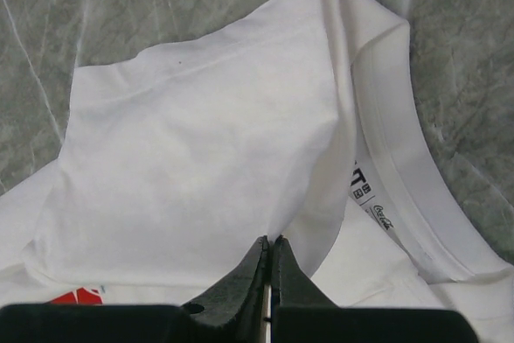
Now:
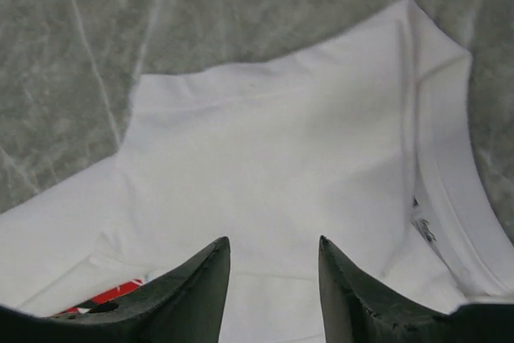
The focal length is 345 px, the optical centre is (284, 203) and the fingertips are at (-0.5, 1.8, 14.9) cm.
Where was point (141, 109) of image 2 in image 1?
[78, 105]
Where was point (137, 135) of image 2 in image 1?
[77, 131]
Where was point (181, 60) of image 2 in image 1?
[118, 55]
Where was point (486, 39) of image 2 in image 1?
[425, 7]
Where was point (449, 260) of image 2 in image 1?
[409, 246]
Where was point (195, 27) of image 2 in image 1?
[129, 18]
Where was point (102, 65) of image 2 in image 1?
[39, 65]
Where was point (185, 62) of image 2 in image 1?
[123, 56]
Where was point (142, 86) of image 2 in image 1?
[77, 80]
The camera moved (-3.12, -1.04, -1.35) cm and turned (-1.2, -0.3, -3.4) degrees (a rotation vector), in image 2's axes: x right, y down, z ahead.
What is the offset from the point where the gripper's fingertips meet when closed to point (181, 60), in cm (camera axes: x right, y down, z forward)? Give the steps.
Match in image 1: (118, 55)
Lens distortion: small
Corrected for the turn = (118, 55) rotated by (1.2, 0.3, 3.4) degrees = (128, 37)
Disparity in x = 128 - 181 = -53 px
Pixels from centre = 128 - 284 = -156 px
Depth = (focal length * move right - pixels from centre * move ahead) / disparity = (345 * (-3.12) - (-156) * (-1.35)) / (-53) = (-1076.4 - 210.6) / (-53) = -1287 / (-53) = 24.3 cm
Right of the camera ~ -7.4 cm
Down from the camera ~ -10.2 cm
Offset = (right, down, depth) - fingertips = (-7.4, -10.2, 24.3) - (-0.5, 1.8, 14.9) = (-6.9, -12.0, 9.4) cm
Would closing now pinch that exact spot? no
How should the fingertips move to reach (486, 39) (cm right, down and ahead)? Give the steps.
Match in image 1: (425, 7)
Lens distortion: small
Corrected for the turn = (425, 7) rotated by (1.2, 0.3, 3.4) degrees = (441, 6)
Disparity in x = 441 - 486 = -45 px
Pixels from centre = 441 - 284 = 157 px
Depth = (focal length * move right - pixels from centre * move ahead) / disparity = (345 * (-3.12) - 157 * (-1.35)) / (-45) = (-1076.4 - (-211.95)) / (-45) = -864.45 / (-45) = 19.2 cm
Right of the camera ~ 11.3 cm
Down from the camera ~ -9.3 cm
Offset = (right, down, depth) - fingertips = (11.3, -9.3, 19.2) - (-0.5, 1.8, 14.9) = (11.8, -11.1, 4.3) cm
Would closing now pinch that exact spot? no
